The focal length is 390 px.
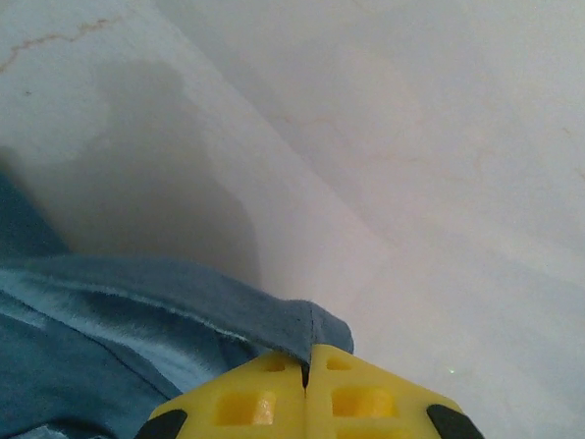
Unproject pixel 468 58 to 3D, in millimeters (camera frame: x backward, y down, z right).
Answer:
(-200, -85, 93)

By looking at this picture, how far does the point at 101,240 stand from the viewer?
16.6 centimetres

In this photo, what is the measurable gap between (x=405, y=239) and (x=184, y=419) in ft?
0.596

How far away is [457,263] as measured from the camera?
9.51 inches

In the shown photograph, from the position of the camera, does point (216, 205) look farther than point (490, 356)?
No

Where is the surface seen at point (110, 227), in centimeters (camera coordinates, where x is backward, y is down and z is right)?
(-16.6, 0.3, -7.8)

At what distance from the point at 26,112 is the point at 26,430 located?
0.140 meters

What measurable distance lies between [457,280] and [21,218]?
0.236 m

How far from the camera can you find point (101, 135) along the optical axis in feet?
0.507

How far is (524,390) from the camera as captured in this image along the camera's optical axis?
31.1 cm

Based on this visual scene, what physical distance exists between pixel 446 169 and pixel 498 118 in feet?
0.141

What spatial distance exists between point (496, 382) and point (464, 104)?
218 mm

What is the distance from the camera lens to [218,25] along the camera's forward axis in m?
0.157

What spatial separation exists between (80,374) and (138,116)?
0.119 m

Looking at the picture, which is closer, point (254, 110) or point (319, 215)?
point (254, 110)

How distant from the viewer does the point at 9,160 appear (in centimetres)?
14.7

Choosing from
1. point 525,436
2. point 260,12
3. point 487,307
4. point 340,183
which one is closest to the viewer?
point 260,12

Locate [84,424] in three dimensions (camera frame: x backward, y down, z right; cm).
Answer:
(-18.3, 9.7, -9.9)

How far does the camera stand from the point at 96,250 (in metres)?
0.167

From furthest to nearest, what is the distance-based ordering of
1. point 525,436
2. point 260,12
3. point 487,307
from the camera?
1. point 525,436
2. point 487,307
3. point 260,12

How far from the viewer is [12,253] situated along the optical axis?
15.1 centimetres

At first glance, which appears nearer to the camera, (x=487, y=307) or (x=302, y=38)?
(x=302, y=38)

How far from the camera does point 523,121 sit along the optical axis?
225 mm
